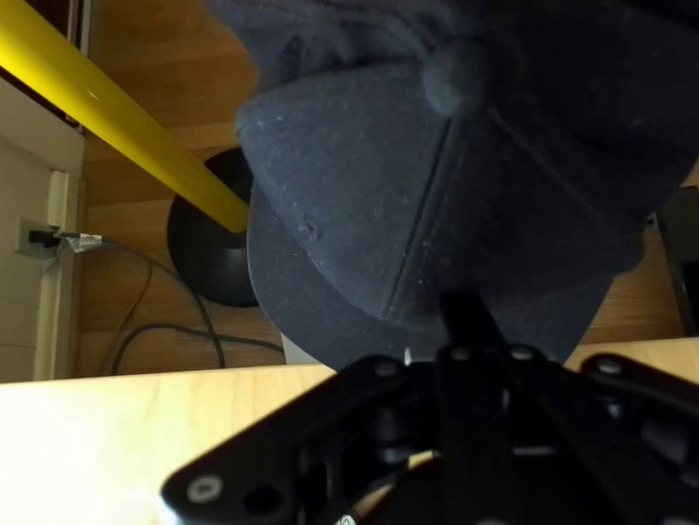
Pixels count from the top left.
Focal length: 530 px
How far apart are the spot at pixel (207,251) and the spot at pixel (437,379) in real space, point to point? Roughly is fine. 102 cm
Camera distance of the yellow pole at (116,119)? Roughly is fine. 66 cm
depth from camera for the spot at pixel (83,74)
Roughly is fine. 60 cm
